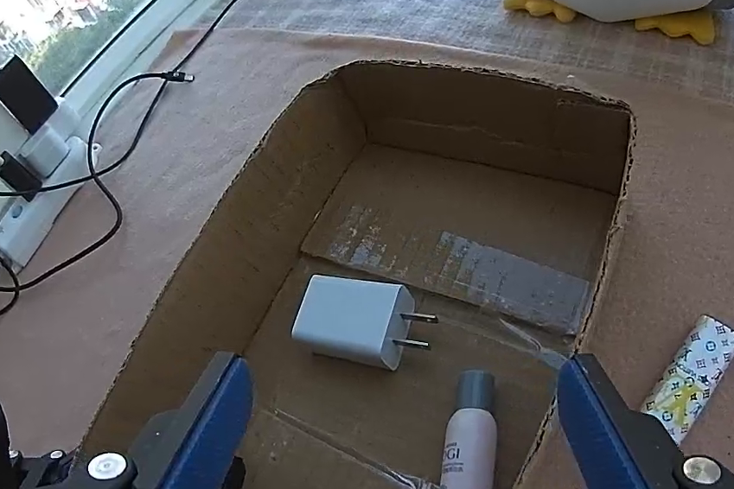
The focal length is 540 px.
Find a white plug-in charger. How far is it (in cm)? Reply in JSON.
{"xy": [354, 334], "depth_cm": 22.5}
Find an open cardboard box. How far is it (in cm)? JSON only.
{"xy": [194, 287], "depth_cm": 23.4}
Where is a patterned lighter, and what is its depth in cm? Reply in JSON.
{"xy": [695, 386], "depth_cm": 18.4}
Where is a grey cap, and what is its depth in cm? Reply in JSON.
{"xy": [478, 391], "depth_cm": 20.3}
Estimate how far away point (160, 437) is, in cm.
8.0
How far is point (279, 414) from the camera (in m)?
0.238
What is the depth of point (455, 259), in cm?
25.5
